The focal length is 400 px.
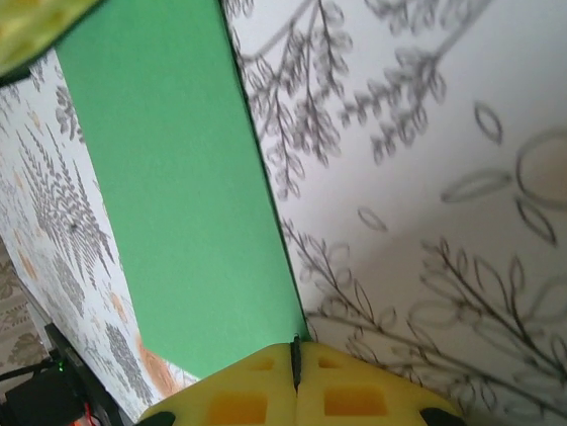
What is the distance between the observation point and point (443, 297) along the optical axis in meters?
0.06

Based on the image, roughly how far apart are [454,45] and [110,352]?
0.30 metres

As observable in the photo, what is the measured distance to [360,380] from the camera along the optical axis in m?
0.07

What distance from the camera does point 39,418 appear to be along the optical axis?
38.1cm

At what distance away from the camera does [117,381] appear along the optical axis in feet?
0.99

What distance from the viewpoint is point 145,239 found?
0.14 m

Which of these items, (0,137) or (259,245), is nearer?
(259,245)

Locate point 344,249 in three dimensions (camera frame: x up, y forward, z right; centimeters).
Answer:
(-0.7, 7.1, 1.1)

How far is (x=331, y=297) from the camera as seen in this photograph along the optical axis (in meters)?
0.08

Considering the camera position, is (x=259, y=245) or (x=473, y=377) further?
(x=259, y=245)

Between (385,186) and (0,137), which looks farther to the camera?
(0,137)

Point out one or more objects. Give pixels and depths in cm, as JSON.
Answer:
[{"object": "green sheet", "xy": [179, 194], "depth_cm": 11.0}]

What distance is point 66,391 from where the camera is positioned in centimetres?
40.0

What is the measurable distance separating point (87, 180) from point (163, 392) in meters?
0.12

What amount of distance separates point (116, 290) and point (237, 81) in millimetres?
161

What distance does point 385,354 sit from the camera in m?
0.07

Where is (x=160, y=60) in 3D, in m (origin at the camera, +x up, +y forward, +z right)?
(0.036, 0.093, -0.029)

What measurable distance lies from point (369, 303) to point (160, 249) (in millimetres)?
85
